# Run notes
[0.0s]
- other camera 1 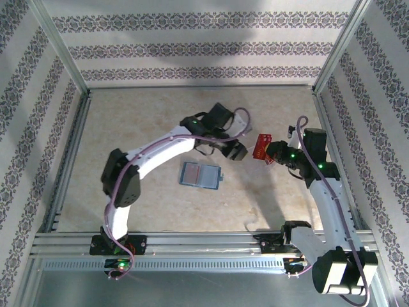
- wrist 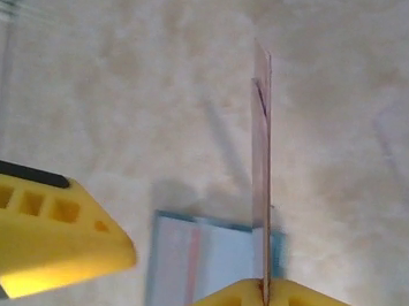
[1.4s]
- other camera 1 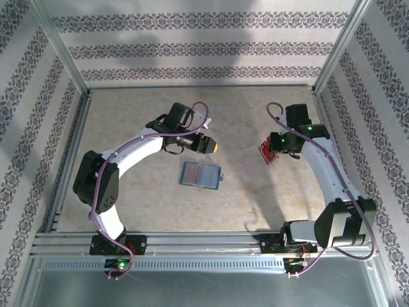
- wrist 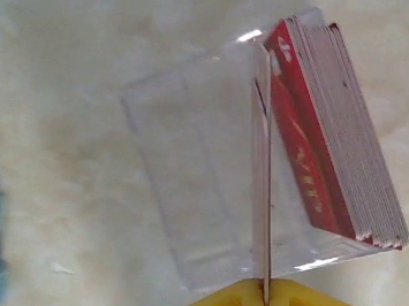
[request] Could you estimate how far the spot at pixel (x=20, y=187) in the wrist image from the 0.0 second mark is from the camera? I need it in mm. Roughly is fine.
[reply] I'd say 175 mm.
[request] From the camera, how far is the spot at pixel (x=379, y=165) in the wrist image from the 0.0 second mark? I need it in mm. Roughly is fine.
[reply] Looks like 280 mm.
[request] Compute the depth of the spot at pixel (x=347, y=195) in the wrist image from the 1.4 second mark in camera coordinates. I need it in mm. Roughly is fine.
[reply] About 161 mm from the camera.
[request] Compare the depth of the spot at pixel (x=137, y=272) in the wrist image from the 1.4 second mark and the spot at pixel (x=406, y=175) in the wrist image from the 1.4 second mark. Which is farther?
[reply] The farther one is the spot at pixel (x=137, y=272) in the wrist image from the 1.4 second mark.
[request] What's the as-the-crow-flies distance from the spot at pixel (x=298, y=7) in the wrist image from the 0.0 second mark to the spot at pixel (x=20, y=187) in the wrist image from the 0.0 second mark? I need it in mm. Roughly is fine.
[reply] I'd say 260 mm.
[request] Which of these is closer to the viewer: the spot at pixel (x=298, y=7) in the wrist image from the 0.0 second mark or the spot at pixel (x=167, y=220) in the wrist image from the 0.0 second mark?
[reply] That would be the spot at pixel (x=298, y=7) in the wrist image from the 0.0 second mark.
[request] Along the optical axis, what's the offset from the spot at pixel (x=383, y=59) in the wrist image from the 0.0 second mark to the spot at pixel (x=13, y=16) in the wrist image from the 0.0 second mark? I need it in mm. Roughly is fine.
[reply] Just about 604 mm.
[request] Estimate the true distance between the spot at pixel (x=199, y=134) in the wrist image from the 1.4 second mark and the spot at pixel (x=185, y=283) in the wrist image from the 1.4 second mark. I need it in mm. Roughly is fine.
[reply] roughly 87 mm
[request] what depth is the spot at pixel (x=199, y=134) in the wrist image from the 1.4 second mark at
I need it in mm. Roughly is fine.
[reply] Roughly 258 mm from the viewpoint.
